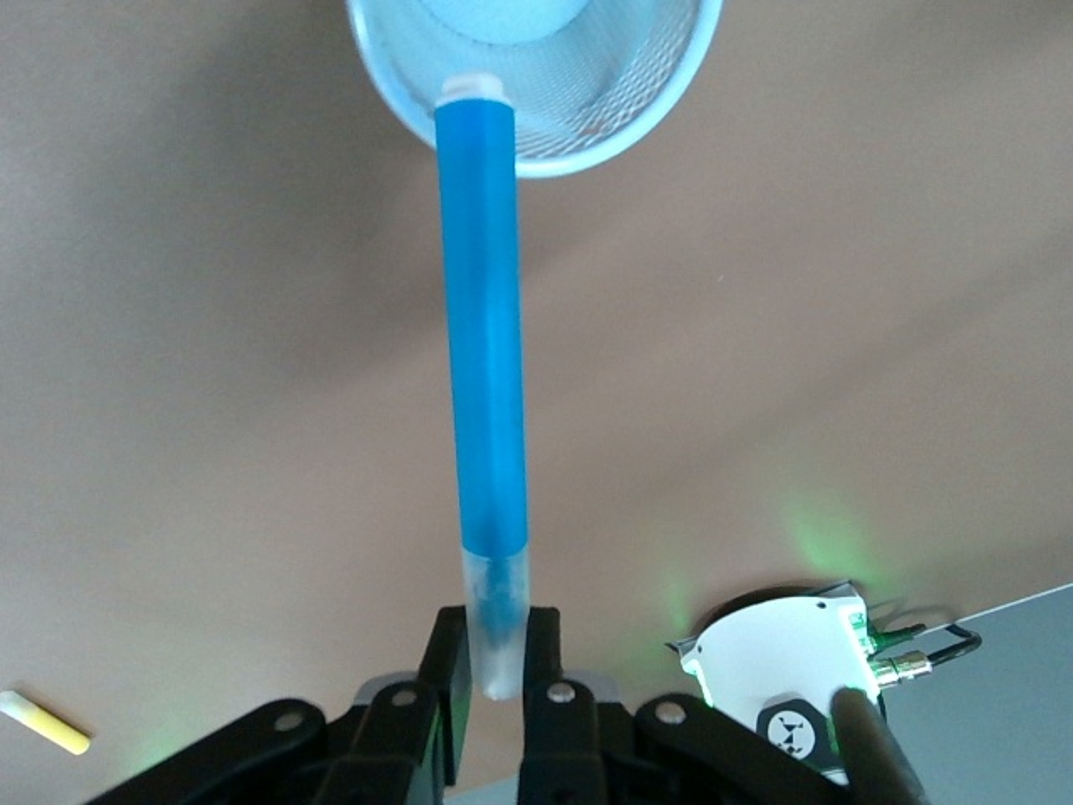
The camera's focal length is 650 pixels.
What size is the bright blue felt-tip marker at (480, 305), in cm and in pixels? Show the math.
Physical size ≈ 13.3 cm
Edge pixels: (472, 74), (495, 698)
Apparent size = sqrt((495 - 472)^2 + (698 - 74)^2) = 624 px
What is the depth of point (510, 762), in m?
0.872
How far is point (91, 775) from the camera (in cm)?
74.4
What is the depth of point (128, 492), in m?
0.405
